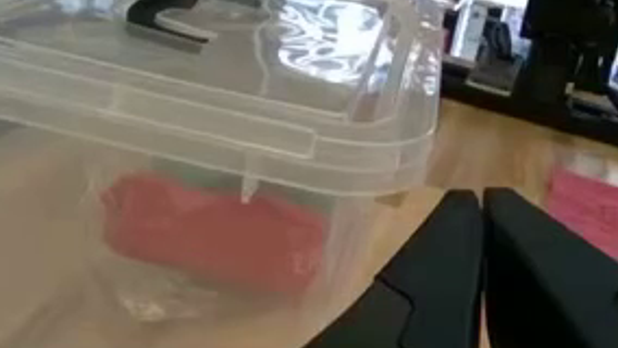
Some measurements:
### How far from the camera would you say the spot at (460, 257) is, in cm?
7.9

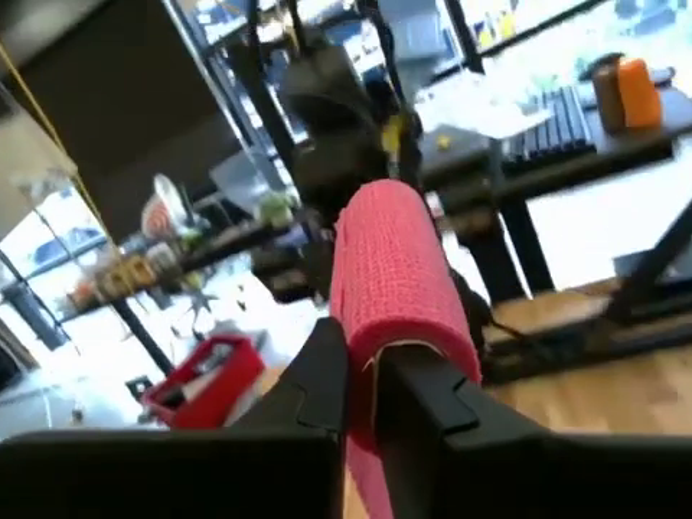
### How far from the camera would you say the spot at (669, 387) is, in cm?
52.6

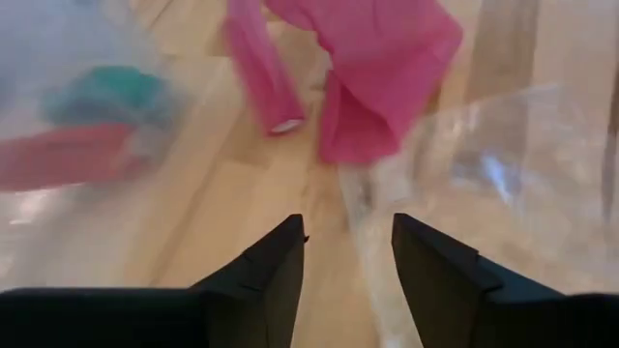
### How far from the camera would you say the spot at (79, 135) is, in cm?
23.8

